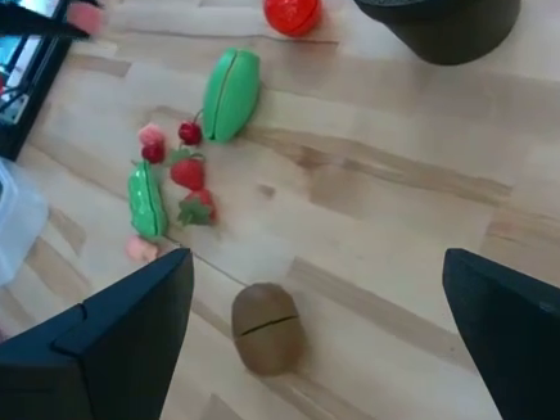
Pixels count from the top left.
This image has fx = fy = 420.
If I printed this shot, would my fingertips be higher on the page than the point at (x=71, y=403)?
yes

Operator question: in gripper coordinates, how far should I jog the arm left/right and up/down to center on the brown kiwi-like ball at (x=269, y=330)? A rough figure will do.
left by 3 cm; down by 13 cm

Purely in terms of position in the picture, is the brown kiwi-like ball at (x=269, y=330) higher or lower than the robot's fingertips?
lower

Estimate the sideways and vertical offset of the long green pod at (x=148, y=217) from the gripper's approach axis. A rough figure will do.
left by 15 cm; down by 11 cm

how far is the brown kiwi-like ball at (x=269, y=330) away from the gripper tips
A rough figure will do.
19 cm

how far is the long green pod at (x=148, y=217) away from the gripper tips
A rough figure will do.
34 cm

